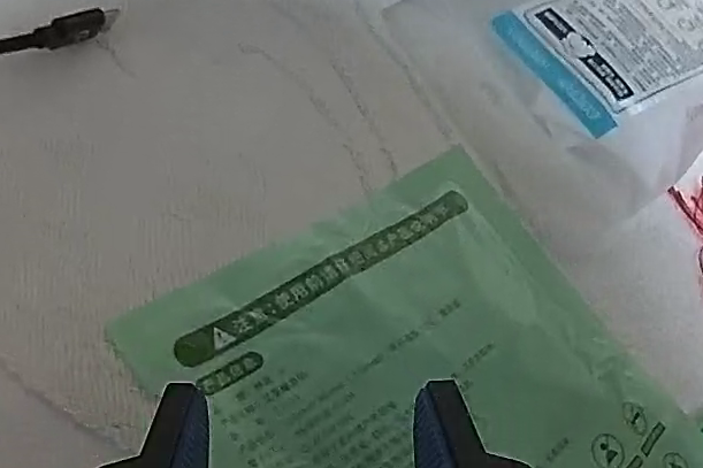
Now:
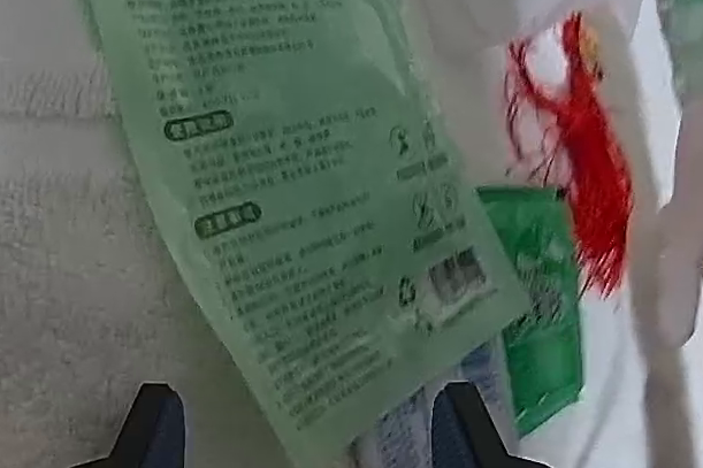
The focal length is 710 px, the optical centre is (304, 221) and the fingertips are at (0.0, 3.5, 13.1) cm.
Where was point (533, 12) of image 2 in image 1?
[656, 166]
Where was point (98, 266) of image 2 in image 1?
out of view
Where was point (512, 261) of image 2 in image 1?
out of view
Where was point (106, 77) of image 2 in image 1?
out of view
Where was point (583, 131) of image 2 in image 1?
out of view
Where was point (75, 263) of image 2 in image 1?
out of view
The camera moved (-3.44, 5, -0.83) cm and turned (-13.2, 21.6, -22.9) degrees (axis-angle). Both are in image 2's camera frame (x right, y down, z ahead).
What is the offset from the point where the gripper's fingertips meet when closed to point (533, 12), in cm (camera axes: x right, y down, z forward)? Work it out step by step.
Same point in image 1: (656, 166)
Lens distortion: too large to triangulate
Estimated depth ~ 25.0 cm
Right of the camera ~ 8.6 cm
Down from the camera ~ -7.9 cm
From the fingertips = (right, down, depth) - fingertips = (8.6, -7.9, 25.0) - (0.0, 3.5, 13.1) = (8.6, -11.4, 11.9) cm
Is that point where the fingertips would close? no
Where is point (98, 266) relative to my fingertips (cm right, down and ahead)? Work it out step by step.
Same point in image 1: out of view, so can't triangulate
Estimated depth ~ 11.9 cm
Right of the camera ~ -3.6 cm
Down from the camera ~ 0.8 cm
From the fingertips = (right, down, depth) - fingertips = (-3.6, 0.8, 11.9) - (0.0, 3.5, 13.1) = (-3.6, -2.7, -1.2) cm
Is that point where the fingertips would close? no
